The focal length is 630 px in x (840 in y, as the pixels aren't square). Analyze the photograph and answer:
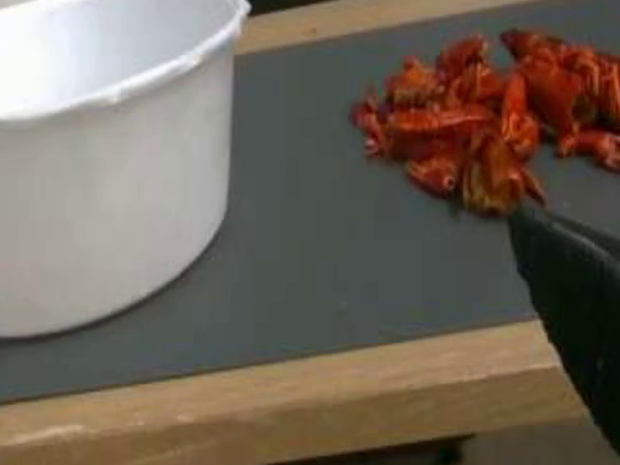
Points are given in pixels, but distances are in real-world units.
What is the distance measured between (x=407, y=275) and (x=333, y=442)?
0.077 m

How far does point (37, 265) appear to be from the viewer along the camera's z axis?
0.928 feet

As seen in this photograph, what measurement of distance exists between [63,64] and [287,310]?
0.783 ft

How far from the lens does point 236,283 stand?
32.2 cm

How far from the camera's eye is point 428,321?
298 millimetres

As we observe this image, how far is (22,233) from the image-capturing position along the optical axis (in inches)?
10.77

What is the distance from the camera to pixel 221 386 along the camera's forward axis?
274 mm

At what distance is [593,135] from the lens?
406 mm

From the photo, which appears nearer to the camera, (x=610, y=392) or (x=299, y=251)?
(x=610, y=392)

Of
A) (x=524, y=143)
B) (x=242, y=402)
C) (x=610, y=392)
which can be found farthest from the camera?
(x=524, y=143)

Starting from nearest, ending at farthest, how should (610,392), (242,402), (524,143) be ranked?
(610,392), (242,402), (524,143)

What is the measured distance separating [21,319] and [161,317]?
6.9 cm

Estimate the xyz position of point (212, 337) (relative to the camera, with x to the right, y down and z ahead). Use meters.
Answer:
(-0.046, 0.037, 0.295)

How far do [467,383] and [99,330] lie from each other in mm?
169

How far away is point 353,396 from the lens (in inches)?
10.69

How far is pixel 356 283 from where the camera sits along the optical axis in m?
0.318

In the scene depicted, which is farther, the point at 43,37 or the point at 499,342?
the point at 43,37

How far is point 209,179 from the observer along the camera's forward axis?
0.335 metres

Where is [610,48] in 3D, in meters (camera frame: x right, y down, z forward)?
(0.235, -0.112, 0.544)

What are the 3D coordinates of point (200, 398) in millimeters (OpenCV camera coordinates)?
(-48, 54, 270)

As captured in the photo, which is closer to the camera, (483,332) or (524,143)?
(483,332)

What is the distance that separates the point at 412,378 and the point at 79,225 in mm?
157

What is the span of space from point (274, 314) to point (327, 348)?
31 millimetres
